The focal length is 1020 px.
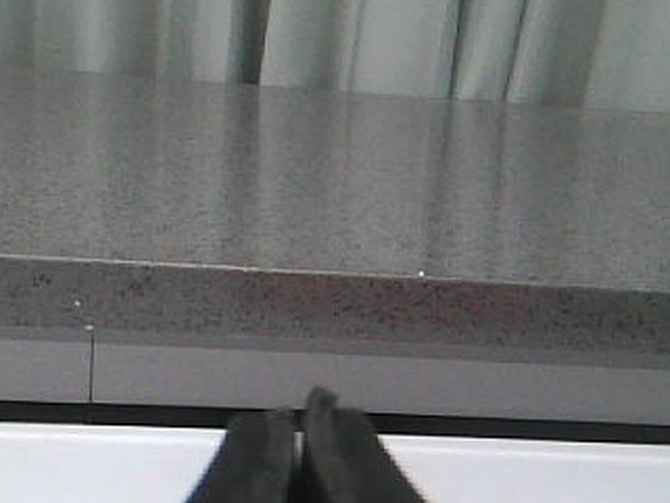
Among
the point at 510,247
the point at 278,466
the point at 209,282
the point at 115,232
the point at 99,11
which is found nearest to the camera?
the point at 278,466

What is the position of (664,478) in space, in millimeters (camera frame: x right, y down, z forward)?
(180, 125, 572)

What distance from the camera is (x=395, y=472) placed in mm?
101

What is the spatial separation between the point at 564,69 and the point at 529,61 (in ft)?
0.15

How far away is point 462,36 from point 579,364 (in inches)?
23.60

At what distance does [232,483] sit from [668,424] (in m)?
0.56

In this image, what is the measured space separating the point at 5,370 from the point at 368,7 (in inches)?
25.09

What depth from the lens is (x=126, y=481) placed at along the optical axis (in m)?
0.52

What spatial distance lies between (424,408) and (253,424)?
0.49 metres

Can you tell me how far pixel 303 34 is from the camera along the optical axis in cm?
108.5

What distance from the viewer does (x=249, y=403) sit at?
58.7cm

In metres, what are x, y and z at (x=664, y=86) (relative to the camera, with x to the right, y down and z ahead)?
(0.356, -0.179, 1.125)

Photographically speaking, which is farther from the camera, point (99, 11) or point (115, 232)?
point (99, 11)

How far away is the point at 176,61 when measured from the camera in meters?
1.10

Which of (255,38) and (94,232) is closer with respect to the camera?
(94,232)

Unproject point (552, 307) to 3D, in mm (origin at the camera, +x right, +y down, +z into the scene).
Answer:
(120, 31, 572)

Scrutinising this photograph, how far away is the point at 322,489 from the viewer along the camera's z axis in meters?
0.10

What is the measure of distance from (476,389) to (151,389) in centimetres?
18.7

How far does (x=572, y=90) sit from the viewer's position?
1.14 metres

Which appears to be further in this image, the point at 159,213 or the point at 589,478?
the point at 159,213

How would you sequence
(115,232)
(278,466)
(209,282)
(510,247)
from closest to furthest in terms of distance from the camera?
(278,466) < (209,282) < (115,232) < (510,247)

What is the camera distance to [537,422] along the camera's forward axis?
61.0 cm

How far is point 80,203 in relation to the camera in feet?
2.09
